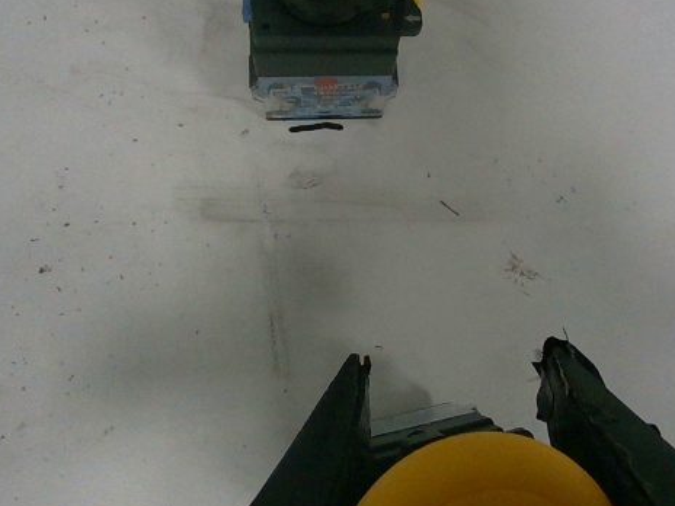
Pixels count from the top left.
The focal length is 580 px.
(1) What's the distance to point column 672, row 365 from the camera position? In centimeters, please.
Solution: 15 cm
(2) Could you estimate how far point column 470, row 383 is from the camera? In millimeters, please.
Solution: 146 mm
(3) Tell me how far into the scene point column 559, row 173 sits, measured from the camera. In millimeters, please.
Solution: 158 mm
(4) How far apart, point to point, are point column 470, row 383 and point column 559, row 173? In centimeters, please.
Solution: 6 cm
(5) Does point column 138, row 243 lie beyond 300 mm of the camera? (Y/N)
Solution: N
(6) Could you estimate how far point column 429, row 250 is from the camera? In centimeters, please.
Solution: 15 cm
